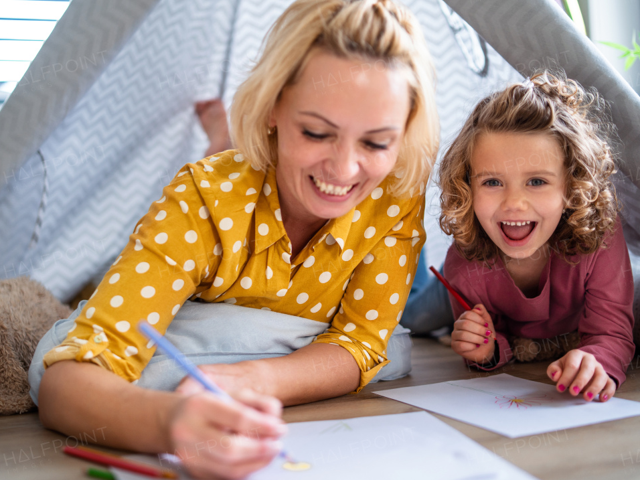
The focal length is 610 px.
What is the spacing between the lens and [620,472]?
595 mm

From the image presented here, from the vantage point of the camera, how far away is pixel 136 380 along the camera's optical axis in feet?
2.49

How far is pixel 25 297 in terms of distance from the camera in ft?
3.80

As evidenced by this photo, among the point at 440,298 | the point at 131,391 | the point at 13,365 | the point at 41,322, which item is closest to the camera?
the point at 131,391

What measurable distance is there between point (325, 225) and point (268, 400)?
0.38 m

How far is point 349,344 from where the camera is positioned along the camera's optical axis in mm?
878

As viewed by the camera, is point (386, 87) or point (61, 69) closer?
point (386, 87)

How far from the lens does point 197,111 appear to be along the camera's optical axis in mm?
1786

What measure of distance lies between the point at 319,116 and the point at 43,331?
694mm

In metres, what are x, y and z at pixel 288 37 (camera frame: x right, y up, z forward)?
(-0.04, 0.26, 0.77)

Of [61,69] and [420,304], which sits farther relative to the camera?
[420,304]

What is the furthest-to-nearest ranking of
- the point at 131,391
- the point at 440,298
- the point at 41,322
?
the point at 440,298, the point at 41,322, the point at 131,391

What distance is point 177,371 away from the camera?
2.66 feet

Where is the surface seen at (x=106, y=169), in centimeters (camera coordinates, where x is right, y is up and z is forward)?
(-54, 18, 154)

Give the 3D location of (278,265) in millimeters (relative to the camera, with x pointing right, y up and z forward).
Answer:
(-58, -36, 866)

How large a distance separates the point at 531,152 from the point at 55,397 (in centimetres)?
75

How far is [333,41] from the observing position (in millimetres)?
750

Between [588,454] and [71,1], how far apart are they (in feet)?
3.25

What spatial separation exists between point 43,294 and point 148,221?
1.88 feet

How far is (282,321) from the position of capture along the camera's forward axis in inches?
35.2

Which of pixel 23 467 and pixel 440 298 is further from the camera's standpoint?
pixel 440 298

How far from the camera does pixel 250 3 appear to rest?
1670 mm

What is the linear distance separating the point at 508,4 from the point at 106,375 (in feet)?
2.54
